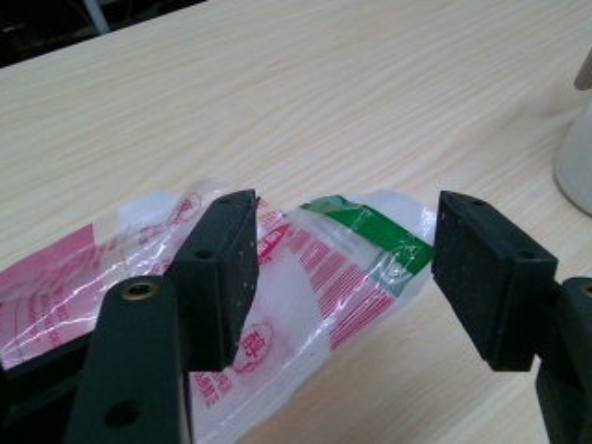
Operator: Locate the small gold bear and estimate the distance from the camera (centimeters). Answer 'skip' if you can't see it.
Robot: skip
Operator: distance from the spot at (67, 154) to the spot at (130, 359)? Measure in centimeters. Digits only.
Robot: 28.5
